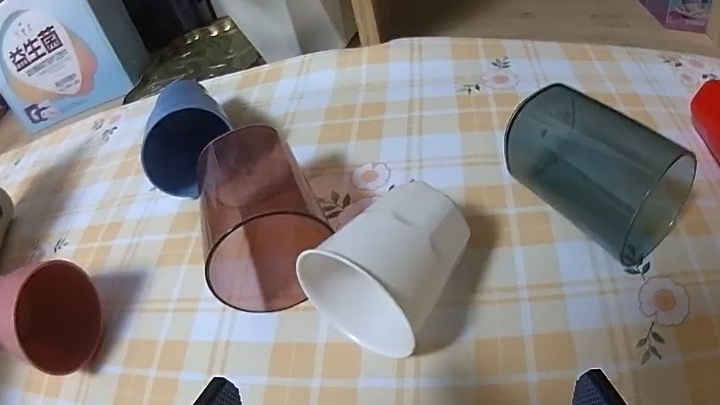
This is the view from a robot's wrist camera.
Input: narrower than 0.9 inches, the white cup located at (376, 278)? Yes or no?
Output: No
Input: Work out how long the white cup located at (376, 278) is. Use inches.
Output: 3.2 inches
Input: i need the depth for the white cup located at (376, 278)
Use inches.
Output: 6.7 inches
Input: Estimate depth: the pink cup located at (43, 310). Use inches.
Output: 8.5 inches
